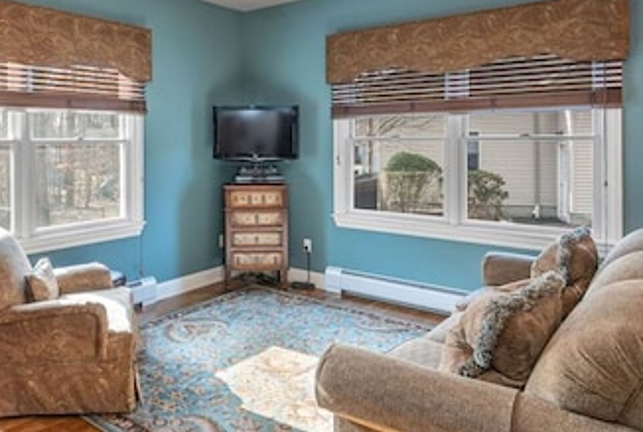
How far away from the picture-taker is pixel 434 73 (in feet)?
14.1

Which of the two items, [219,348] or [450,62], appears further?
[450,62]

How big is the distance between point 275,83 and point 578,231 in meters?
3.14

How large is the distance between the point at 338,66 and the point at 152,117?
63.9 inches

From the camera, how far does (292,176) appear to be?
5120mm

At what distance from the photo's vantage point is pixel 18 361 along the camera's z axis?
97.2 inches

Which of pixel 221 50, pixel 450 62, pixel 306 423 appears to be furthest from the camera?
pixel 221 50

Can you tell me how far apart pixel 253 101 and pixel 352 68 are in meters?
1.14

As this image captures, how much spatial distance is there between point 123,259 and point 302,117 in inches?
80.2

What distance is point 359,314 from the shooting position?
433cm

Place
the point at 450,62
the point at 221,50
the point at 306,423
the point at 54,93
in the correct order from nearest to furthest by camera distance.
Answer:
the point at 306,423 < the point at 54,93 < the point at 450,62 < the point at 221,50

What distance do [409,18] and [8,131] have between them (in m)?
3.12

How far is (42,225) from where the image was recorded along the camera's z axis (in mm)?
3558

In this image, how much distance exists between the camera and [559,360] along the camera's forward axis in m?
1.69

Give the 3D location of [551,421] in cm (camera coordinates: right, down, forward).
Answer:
(57, 52, 163)

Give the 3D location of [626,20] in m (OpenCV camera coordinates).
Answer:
(1.80, -1.21, 3.64)

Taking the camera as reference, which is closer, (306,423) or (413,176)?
(306,423)

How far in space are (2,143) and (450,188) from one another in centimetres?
328

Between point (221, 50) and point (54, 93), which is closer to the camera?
point (54, 93)

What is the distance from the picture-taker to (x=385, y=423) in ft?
5.87

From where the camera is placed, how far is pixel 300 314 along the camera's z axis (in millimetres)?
4255

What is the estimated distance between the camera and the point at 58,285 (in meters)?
2.86

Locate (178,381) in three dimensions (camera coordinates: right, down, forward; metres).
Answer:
(-0.81, 0.91, 3.02)
